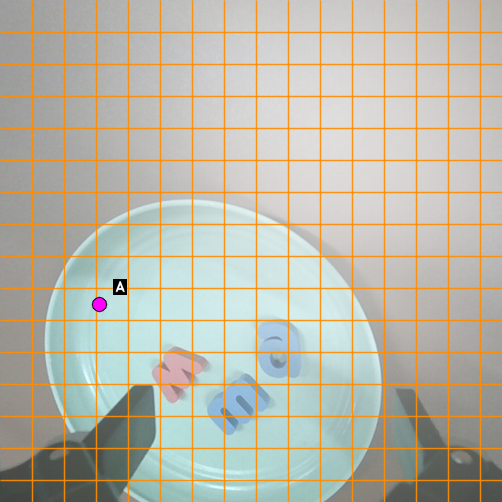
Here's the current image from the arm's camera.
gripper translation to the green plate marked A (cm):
left: 11.6, up: 2.4 and forward: 9.1
